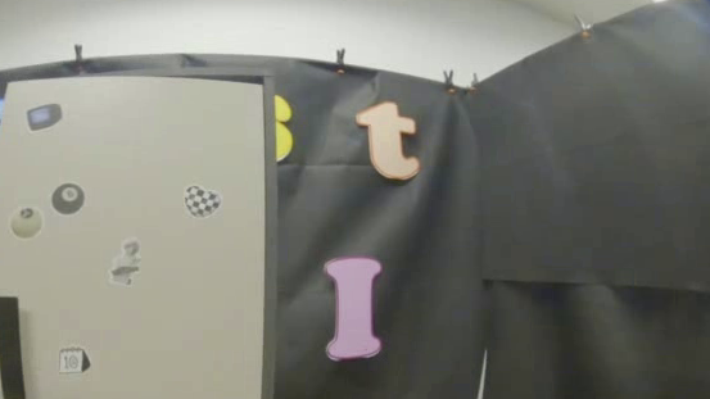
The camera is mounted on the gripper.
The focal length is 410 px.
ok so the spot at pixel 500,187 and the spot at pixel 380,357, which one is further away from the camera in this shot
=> spot at pixel 500,187
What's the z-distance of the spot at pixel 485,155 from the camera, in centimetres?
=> 140
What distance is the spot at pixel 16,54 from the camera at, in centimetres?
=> 108
